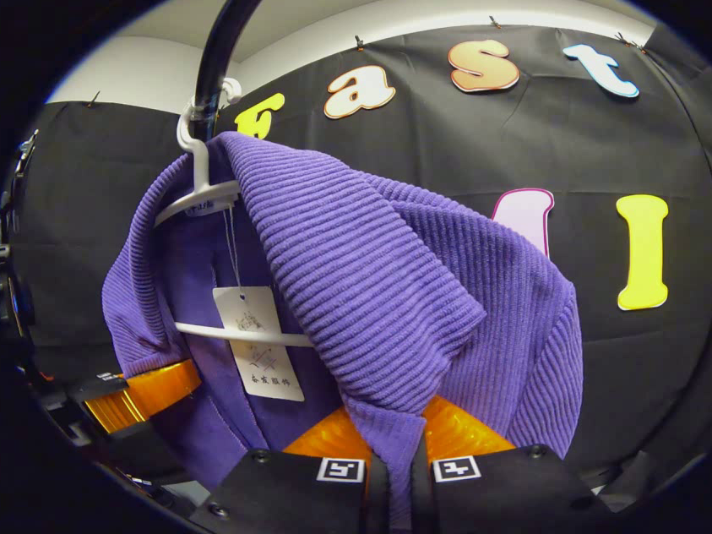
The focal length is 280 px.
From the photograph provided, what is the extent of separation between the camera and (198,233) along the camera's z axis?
0.490ft

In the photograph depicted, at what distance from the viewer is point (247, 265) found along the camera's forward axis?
138 mm

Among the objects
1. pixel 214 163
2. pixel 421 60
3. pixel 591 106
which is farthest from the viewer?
pixel 421 60

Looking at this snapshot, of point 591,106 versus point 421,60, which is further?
point 421,60

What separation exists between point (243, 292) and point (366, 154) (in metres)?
0.61

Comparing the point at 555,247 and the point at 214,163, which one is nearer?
the point at 214,163

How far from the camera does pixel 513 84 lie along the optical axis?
1.451 ft

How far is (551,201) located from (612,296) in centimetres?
26.9

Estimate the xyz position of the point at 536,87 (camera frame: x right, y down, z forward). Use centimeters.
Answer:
(42.7, -51.8, 41.2)

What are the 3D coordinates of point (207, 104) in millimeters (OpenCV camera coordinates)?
(-104, -119, 127)

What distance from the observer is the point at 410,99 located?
1.884 ft

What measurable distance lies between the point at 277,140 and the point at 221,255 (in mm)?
814

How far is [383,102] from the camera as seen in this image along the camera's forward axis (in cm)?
61.1

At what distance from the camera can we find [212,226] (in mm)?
144

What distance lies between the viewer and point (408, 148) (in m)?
0.58

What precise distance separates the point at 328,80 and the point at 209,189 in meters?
0.87

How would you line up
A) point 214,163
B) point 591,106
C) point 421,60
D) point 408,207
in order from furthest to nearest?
point 421,60, point 591,106, point 214,163, point 408,207

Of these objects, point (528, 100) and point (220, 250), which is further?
point (528, 100)

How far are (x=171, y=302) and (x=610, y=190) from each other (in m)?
0.72

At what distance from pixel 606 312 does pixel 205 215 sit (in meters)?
0.66

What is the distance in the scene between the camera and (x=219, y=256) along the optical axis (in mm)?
147

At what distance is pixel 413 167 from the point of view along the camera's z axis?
57.6 centimetres

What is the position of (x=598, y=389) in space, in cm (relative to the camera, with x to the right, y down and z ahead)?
(53.2, 32.9, 36.0)
